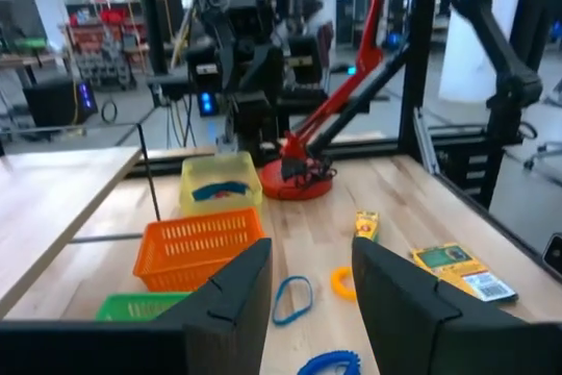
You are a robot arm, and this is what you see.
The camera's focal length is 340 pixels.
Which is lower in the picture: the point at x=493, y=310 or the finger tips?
the point at x=493, y=310
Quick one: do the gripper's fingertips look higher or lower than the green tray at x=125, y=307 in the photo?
higher
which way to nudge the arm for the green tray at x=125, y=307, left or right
left
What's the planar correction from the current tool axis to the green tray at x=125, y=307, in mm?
left: 172 millimetres, then down: 172 millimetres
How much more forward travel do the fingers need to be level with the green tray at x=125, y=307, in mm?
182 millimetres
